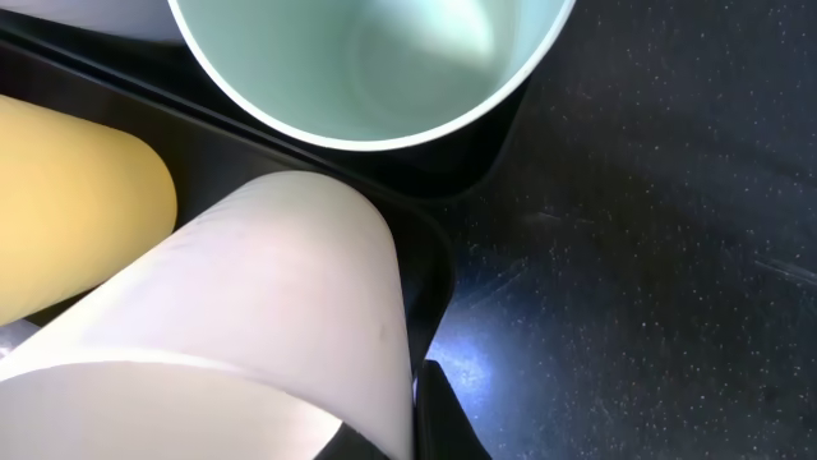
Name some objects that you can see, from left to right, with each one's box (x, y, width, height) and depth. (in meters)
- yellow cup: [0, 96, 176, 229], 0.124 m
- black plastic tray: [0, 12, 527, 187], 0.153 m
- black plastic tray: [0, 36, 454, 335], 0.165 m

